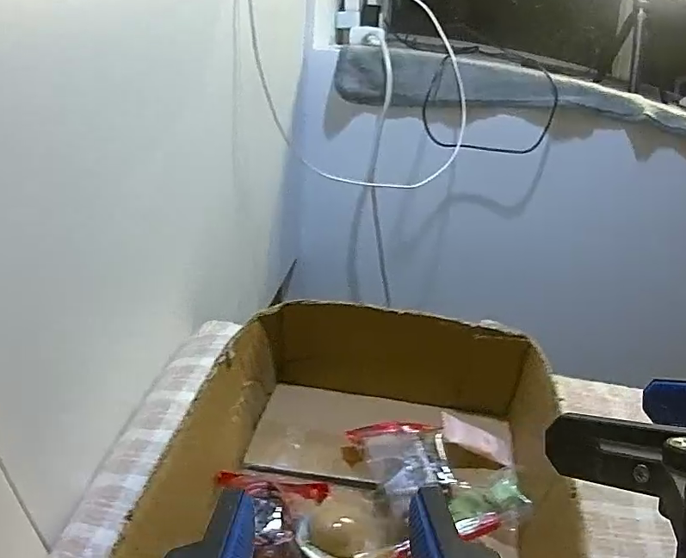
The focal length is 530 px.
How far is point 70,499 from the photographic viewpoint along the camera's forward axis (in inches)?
9.80

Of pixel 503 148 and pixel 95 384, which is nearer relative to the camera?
pixel 95 384

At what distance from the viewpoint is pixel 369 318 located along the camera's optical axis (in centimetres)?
31.7

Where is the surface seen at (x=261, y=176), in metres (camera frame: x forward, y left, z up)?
(0.574, 0.089, 0.115)

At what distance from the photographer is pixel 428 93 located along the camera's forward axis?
67.7cm

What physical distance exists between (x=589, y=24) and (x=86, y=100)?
1369 mm

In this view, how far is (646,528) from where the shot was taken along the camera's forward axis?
9.66 inches

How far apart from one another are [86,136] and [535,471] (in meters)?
0.29

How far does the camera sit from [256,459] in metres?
0.28

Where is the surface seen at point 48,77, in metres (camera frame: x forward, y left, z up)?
(0.205, 0.132, 0.098)

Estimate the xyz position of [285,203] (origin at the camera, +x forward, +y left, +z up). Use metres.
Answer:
(0.702, 0.076, 0.101)

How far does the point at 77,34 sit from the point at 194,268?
23.3cm

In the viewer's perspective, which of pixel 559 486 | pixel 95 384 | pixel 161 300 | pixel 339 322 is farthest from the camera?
pixel 161 300

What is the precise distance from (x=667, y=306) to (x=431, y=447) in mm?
691

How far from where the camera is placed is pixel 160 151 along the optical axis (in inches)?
13.12

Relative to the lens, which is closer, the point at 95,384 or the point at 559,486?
the point at 559,486

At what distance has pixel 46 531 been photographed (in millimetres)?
224

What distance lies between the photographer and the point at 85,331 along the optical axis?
267mm

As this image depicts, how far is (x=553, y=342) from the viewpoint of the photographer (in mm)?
809

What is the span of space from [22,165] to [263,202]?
1.335 feet

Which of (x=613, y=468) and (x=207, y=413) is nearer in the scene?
(x=613, y=468)

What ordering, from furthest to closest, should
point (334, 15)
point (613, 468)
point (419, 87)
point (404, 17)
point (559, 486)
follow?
point (404, 17)
point (334, 15)
point (419, 87)
point (559, 486)
point (613, 468)

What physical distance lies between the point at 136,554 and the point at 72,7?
0.25 meters
